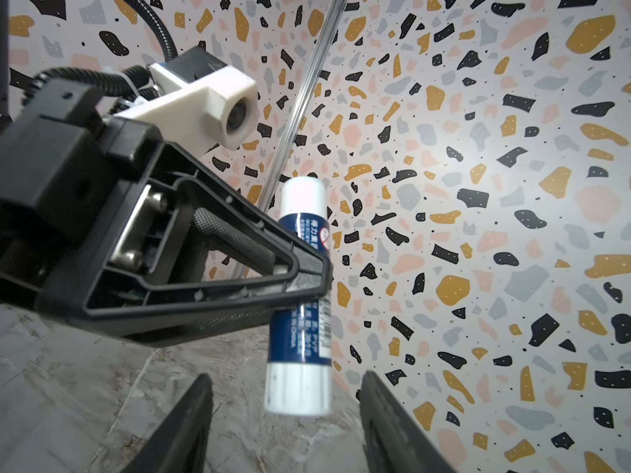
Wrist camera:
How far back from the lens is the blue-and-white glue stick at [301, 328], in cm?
~9.7cm
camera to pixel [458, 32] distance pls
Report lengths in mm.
~655mm
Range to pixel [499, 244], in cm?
~57.5cm
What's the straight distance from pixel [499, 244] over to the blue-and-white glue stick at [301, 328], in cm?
~60.3cm
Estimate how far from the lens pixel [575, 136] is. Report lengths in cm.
~54.0cm
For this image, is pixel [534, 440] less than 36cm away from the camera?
no
